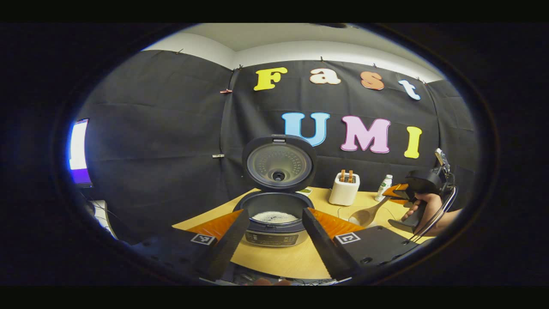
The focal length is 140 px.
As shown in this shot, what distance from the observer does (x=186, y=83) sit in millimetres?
676

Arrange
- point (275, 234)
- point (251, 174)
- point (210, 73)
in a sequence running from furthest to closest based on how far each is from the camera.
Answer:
point (210, 73), point (251, 174), point (275, 234)

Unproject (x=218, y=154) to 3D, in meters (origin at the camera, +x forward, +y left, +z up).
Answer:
(1.075, 0.483, 0.032)

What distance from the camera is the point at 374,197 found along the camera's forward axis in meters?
0.649

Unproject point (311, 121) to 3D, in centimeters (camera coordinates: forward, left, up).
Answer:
(88.3, -24.5, 28.3)

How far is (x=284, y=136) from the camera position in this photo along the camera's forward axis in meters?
0.382

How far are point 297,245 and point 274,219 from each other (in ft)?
0.476

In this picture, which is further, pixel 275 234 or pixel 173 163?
pixel 173 163

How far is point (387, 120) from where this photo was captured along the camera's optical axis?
69.6 centimetres

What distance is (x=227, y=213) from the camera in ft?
1.730

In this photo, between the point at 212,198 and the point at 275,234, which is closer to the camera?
the point at 275,234

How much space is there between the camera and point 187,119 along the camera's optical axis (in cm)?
77.7

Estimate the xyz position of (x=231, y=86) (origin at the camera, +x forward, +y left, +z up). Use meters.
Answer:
(0.996, 0.385, 0.704)

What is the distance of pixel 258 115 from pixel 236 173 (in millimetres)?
573

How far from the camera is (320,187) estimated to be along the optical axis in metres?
0.963

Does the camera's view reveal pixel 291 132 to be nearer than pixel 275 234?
No

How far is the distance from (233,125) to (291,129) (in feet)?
1.571

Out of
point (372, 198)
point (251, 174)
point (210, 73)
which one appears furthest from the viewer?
point (210, 73)

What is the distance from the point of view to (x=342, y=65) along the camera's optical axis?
2.313 feet

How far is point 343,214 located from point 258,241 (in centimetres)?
41.8

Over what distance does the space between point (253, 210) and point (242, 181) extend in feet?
2.349

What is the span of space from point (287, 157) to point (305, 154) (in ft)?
0.193

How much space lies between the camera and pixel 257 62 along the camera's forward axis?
96.7 centimetres
